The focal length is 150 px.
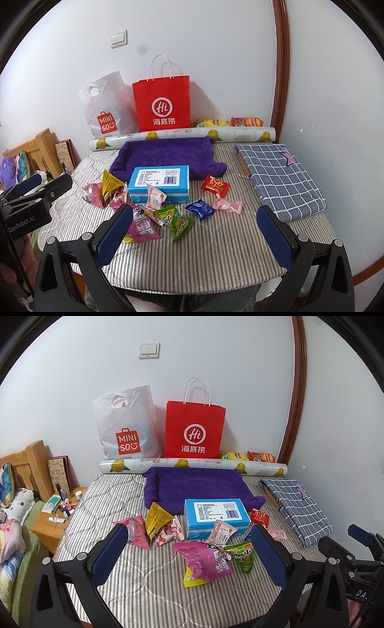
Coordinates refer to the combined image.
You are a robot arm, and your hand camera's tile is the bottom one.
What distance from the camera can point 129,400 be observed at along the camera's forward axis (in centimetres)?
40.3

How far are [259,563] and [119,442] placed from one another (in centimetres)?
60.0

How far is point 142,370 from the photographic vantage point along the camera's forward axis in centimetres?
47.1

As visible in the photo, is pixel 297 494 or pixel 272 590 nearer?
pixel 272 590

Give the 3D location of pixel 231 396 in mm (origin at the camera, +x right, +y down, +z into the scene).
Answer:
(199, -410, 586)

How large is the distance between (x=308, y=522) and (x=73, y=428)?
1.106 metres

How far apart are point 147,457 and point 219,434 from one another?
0.302m

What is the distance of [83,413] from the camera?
0.516m

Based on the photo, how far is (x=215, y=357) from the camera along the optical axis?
471mm

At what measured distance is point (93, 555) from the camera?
0.063 meters

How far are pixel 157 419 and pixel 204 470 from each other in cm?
31.2

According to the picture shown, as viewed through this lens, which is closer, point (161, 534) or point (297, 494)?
point (161, 534)

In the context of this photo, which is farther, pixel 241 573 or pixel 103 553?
pixel 241 573

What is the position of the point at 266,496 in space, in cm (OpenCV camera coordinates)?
(30.5, 5.3, 52.7)

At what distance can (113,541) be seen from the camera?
3.23 inches

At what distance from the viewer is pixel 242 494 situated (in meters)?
0.494

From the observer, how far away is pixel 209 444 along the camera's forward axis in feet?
1.915
